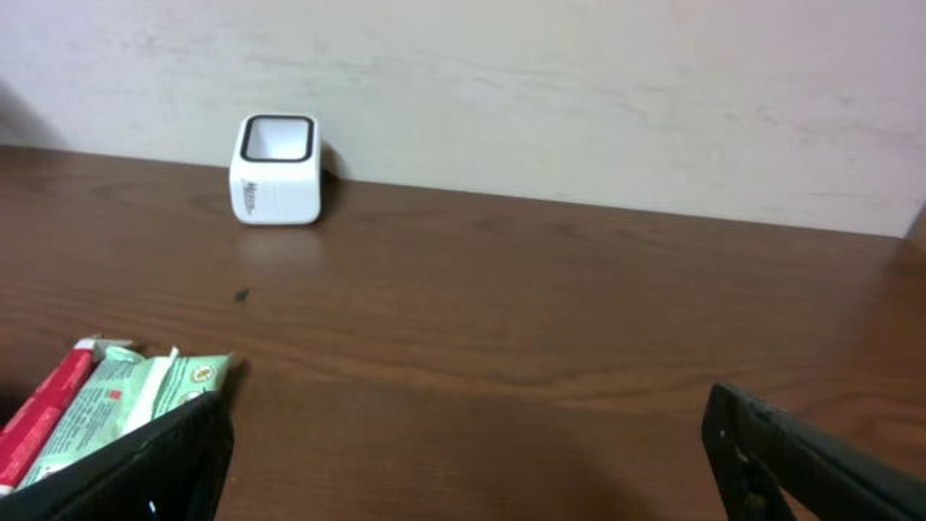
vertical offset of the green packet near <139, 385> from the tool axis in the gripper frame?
Down 0.107 m.

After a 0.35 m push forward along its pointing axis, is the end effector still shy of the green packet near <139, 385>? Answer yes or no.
No.

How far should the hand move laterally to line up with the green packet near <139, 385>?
Left 0.185 m.

